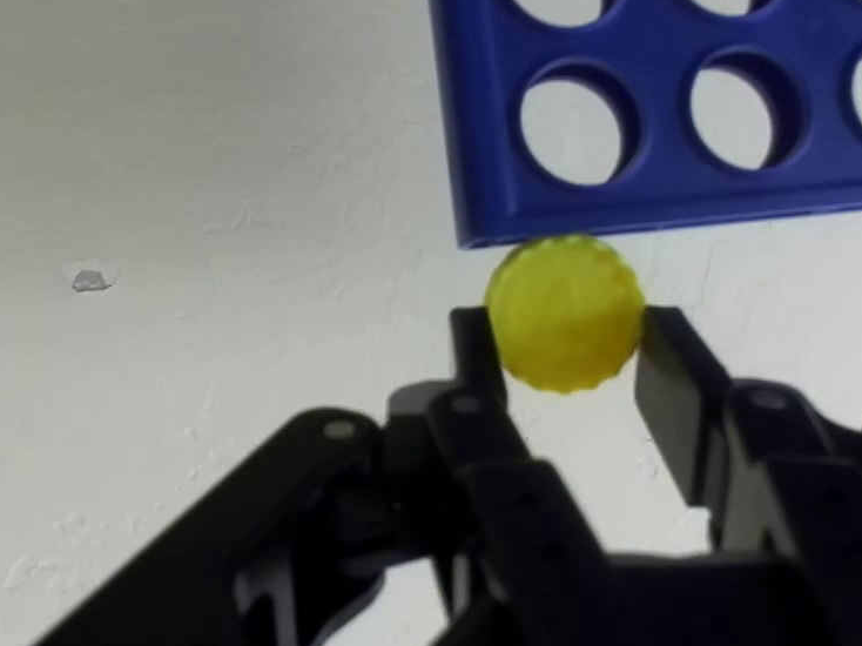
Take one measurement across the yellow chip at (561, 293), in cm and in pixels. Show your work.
Actual span ≈ 3.0 cm
Endpoints: (547, 239), (588, 388)
Span in pixels = √((588 - 547)² + (388 - 239)²) = 155 px
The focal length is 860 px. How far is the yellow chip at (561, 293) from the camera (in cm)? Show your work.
Depth = focal length × actual span / span in pixels = 860 × 3.0 / 155 = 16.6 cm
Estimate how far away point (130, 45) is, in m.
0.355
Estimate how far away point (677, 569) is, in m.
0.095
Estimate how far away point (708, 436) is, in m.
0.133
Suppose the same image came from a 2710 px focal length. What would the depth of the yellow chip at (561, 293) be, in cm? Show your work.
Depth = focal length × actual span / span in pixels = 2710 × 3.0 / 155 = 52.5 cm
